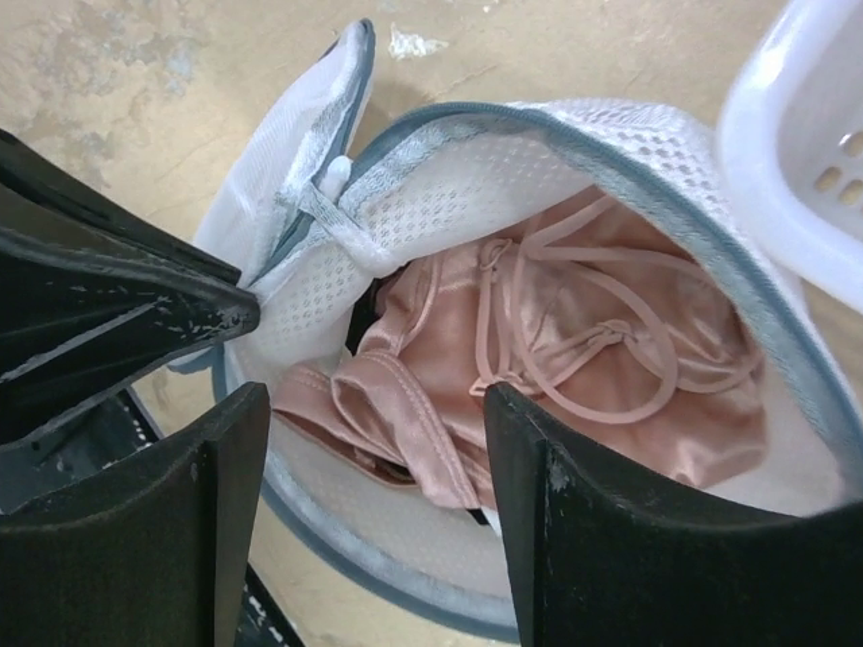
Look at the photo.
Do I correct left or right to get aligned with the pink bra seen at <567, 309>?
Right.
Do I correct left or right to get aligned with the white basket seen at <789, 124>?
Right.
Do I correct left or right to get aligned with the laundry bag seen at <333, 225>?
Left.
